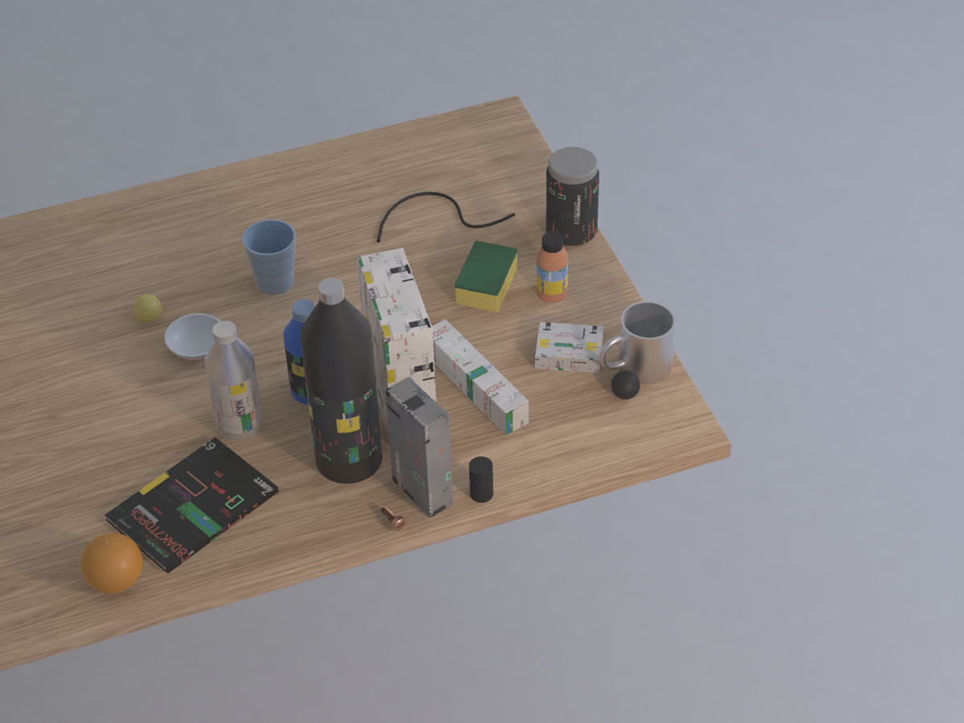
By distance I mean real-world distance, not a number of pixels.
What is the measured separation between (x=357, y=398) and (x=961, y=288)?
1786 millimetres

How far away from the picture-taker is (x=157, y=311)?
2.62 m

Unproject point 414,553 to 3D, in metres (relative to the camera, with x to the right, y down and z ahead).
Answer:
(-0.117, 0.335, 3.261)

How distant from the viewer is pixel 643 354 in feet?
8.18

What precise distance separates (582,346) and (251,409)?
460 mm

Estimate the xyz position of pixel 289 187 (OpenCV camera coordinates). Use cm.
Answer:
(-29.3, -26.5, 283.3)

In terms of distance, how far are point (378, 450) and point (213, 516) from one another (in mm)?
229

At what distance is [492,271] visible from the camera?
2639 mm

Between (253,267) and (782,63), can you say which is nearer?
(253,267)

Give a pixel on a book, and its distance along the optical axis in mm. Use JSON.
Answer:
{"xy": [191, 504], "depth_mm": 2385}

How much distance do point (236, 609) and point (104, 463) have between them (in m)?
0.79

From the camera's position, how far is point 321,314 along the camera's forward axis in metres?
2.24

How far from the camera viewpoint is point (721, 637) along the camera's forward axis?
3123 millimetres

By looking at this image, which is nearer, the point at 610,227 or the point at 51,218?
the point at 51,218

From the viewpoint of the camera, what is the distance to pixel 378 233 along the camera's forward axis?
2.75 meters

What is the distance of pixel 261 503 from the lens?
2394mm

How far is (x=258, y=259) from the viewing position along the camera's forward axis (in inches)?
102.79
